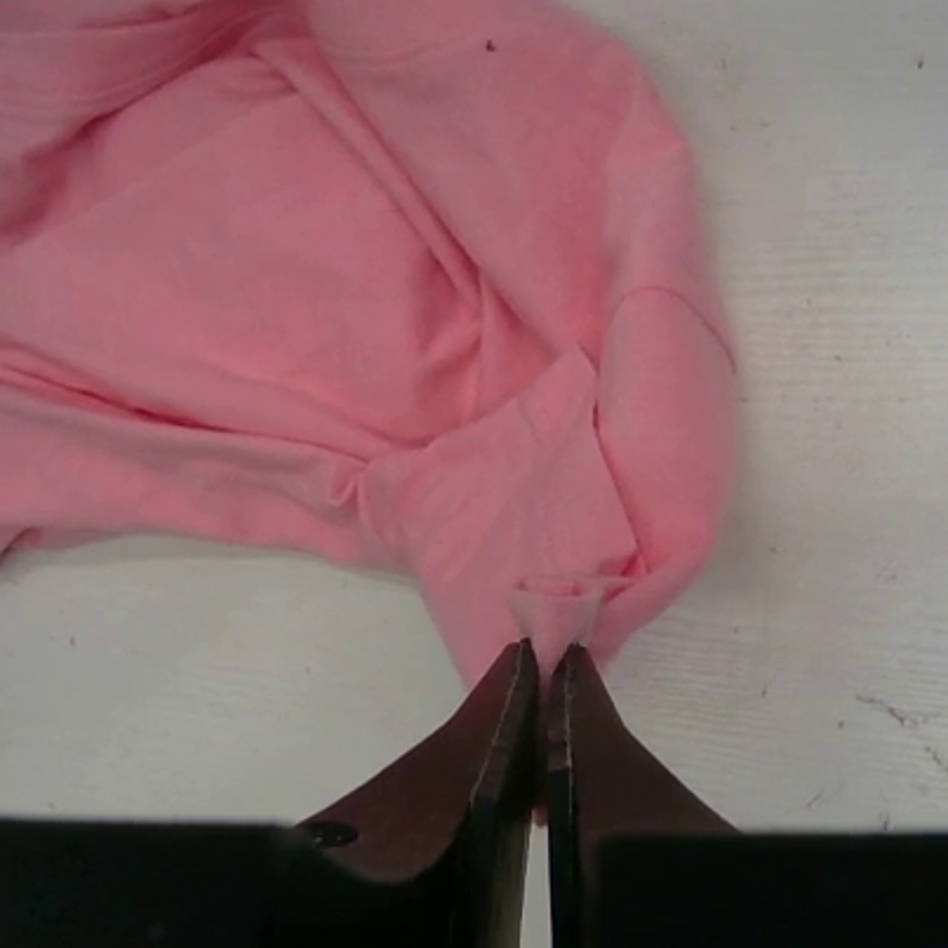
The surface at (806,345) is 0 centimeters above the table.
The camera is 28 centimeters above the table.
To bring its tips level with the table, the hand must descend 14 centimeters.
